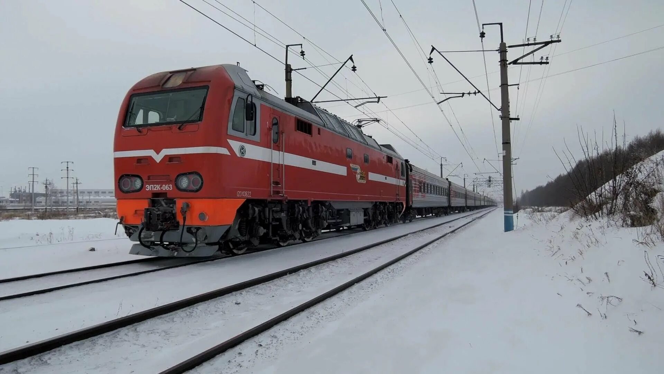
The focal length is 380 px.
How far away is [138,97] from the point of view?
25.3ft

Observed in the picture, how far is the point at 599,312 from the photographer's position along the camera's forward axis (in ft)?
12.4

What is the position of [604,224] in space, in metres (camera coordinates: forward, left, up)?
(7.09, -5.01, -0.69)

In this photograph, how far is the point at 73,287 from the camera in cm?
538

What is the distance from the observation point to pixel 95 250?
929cm

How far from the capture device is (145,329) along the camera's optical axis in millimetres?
3902

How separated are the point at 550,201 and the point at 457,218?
2129cm

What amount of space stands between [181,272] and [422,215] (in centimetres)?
2409

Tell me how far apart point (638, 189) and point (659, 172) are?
1.56 feet

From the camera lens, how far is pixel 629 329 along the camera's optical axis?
326 cm

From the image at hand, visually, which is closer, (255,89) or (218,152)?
(218,152)

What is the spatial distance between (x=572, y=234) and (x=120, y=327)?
791 centimetres

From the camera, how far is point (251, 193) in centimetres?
779

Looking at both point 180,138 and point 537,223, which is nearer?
point 180,138

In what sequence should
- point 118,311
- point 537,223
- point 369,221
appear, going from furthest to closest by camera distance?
point 369,221, point 537,223, point 118,311

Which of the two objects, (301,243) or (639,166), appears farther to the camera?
(301,243)

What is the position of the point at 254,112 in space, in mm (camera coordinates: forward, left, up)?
(7863, 1579, 1516)

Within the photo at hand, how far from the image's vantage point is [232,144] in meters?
7.27

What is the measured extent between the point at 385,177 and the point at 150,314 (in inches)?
549

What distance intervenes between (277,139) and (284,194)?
127 cm

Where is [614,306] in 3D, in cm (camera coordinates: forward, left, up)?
(374, -275, -116)

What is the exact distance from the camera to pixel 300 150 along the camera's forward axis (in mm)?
9789

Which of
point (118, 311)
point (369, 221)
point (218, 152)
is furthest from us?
point (369, 221)
